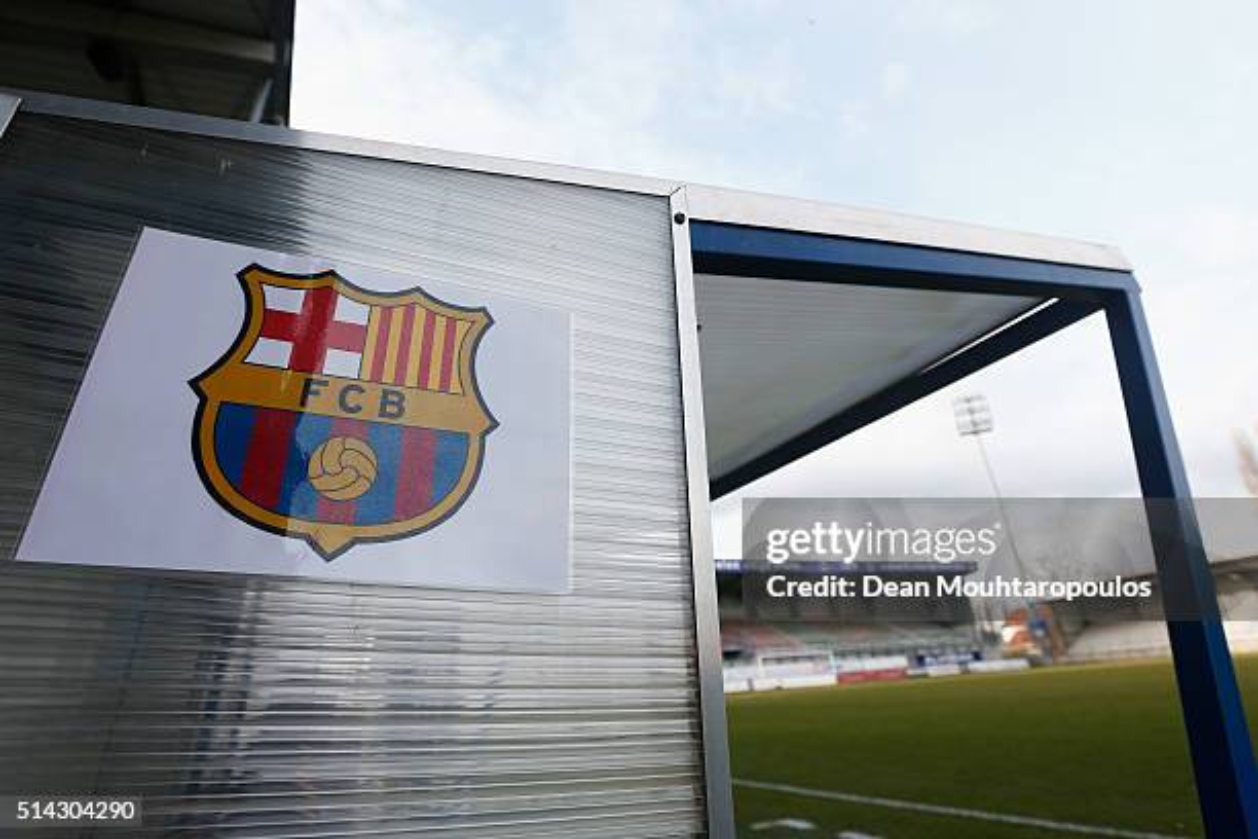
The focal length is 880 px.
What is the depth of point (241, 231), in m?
0.74
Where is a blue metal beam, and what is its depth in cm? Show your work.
Position in the image: (889, 264)
Endpoints: (691, 247), (1135, 288)
Apparent size = √((1135 − 691)² + (288 − 247)²) = 446 px
True size ≈ 50.1 cm
Depth = focal length × true size ÷ apparent size = 880 × 50.1 ÷ 446 = 98.9 cm
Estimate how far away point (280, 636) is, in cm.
63.3
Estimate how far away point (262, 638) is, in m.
0.63
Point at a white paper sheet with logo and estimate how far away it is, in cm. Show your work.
Position in the image: (315, 428)
Endpoints: (72, 416), (566, 441)
Apparent size = √((566 − 72)² + (441 − 416)²) = 495 px
True size ≈ 38.8 cm
Depth = focal length × true size ÷ apparent size = 880 × 38.8 ÷ 495 = 69.0 cm
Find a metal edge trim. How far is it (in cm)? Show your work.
Position in the image: (895, 227)
Endpoints: (689, 198), (1129, 264)
Apparent size = √((1129 − 689)² + (264 − 198)²) = 445 px
True size ≈ 50.3 cm
Depth = focal length × true size ÷ apparent size = 880 × 50.3 ÷ 445 = 99.5 cm
